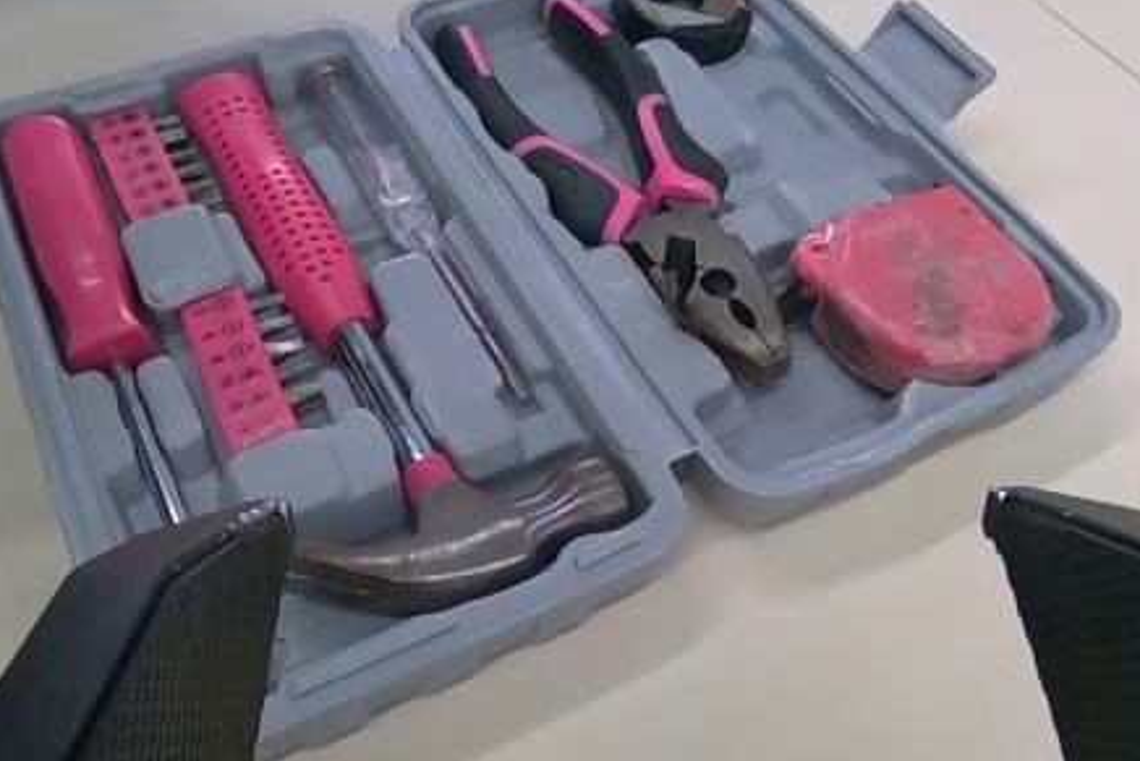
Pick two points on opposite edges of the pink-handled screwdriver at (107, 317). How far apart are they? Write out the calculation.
Actual size ≈ 1.7 cm
Edge pixels: (64, 333), (133, 308)
Apparent size = sqrt((133 - 64)^2 + (333 - 308)^2) = 73 px
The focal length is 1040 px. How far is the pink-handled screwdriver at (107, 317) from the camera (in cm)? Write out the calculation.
Depth = focal length * actual size / apparent size = 1040 * 1.7 / 73 = 24.2 cm
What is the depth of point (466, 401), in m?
0.239
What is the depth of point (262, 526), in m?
0.095
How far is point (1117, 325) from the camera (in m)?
0.253
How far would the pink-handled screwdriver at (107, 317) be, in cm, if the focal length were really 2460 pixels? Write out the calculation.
Depth = focal length * actual size / apparent size = 2460 * 1.7 / 73 = 57.3 cm
